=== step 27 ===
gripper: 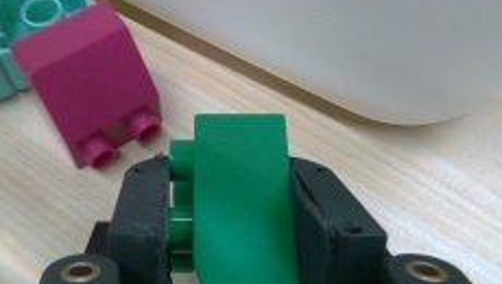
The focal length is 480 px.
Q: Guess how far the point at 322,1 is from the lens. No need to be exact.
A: The depth is 12 cm.
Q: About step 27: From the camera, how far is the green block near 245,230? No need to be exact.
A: It's roughly 9 cm from the lens.
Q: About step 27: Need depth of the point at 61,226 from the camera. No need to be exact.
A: Roughly 13 cm.
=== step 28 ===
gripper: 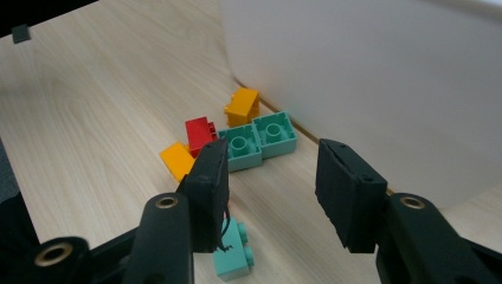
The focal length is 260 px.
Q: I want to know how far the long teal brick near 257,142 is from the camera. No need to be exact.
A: Roughly 21 cm from the viewpoint.
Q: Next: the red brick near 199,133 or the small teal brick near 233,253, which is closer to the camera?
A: That would be the small teal brick.
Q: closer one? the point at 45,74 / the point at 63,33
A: That would be the point at 45,74.
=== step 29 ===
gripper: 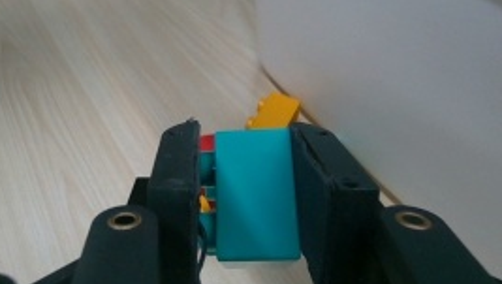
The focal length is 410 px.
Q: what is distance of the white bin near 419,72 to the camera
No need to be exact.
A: I'd say 17 cm.
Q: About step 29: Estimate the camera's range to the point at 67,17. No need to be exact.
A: Looks like 34 cm.
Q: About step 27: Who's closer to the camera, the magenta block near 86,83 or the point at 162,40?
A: Should be the magenta block near 86,83.
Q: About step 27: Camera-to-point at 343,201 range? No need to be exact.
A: 8 cm or so.
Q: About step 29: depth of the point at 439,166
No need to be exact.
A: About 19 cm from the camera.
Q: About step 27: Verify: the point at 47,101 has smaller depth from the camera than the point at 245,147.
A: nope
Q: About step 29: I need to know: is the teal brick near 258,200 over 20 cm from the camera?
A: nope
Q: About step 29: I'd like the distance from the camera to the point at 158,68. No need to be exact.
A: I'd say 31 cm.
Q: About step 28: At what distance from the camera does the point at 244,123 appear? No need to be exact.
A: 23 cm from the camera.
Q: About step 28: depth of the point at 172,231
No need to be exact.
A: It's roughly 6 cm from the lens.
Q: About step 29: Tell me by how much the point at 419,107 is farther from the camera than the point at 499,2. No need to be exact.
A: Around 5 cm, I think.
